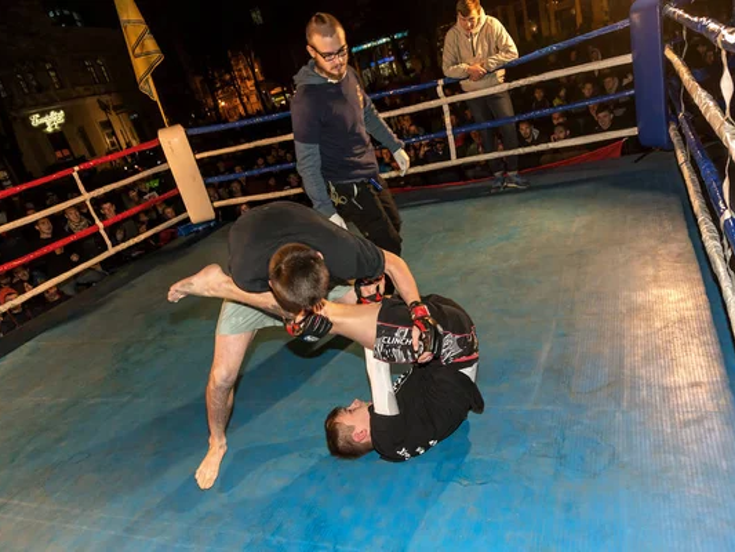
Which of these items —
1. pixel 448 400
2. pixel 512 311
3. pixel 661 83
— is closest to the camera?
pixel 448 400

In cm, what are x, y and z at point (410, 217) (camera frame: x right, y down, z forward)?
(41, -55, 481)

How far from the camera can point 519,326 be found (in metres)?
2.59

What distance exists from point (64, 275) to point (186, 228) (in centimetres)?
166

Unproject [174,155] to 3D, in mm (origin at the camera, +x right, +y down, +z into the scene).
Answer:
(-2210, -1383, 5929)

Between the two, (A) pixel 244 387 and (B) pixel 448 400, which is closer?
(B) pixel 448 400

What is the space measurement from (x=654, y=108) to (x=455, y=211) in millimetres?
1752

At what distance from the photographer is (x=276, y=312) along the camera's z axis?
2129 millimetres

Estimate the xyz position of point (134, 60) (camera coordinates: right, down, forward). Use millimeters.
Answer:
(-2501, -2318, 5571)

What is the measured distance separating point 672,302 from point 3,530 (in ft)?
10.6

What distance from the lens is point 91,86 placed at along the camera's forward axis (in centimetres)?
2899

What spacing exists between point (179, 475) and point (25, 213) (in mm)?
8487

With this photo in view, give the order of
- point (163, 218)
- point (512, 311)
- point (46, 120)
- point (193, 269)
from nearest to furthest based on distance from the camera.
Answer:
1. point (512, 311)
2. point (193, 269)
3. point (163, 218)
4. point (46, 120)

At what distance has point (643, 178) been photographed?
406cm

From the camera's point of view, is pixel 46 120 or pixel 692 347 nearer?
pixel 692 347

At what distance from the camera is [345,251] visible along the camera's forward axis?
1929 mm

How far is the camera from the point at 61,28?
27.2 m

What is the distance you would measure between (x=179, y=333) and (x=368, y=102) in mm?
2079

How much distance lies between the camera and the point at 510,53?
4.37 metres

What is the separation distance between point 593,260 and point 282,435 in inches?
80.4

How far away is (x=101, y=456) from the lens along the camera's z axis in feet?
8.61

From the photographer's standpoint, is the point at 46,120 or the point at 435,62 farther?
the point at 46,120

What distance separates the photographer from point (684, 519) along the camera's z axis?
1.43 metres
